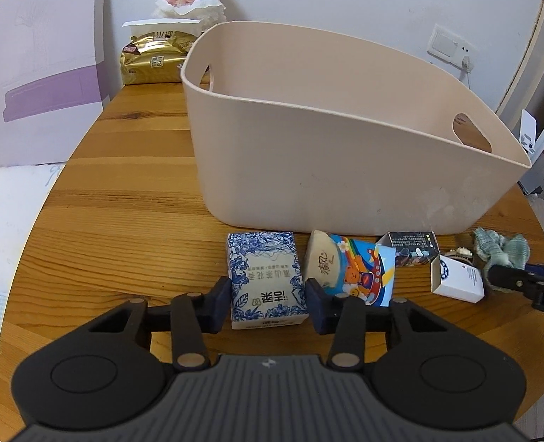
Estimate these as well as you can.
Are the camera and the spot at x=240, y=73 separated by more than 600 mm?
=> no
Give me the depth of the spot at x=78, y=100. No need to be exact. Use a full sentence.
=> Seen from the camera, the spot at x=78, y=100 lies at a depth of 438 mm.
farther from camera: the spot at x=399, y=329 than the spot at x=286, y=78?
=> no
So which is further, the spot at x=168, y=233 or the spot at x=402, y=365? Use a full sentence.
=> Comparing the spot at x=402, y=365 and the spot at x=168, y=233, the more distant object is the spot at x=168, y=233.
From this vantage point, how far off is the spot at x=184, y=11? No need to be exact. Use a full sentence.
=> The depth at the spot at x=184, y=11 is 321 mm.
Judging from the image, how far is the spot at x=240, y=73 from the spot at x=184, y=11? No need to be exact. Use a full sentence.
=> The actual distance between the spot at x=240, y=73 and the spot at x=184, y=11 is close to 227 mm.
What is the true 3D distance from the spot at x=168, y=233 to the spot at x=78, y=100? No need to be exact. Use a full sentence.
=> The distance of the spot at x=168, y=233 from the spot at x=78, y=100 is about 522 mm.
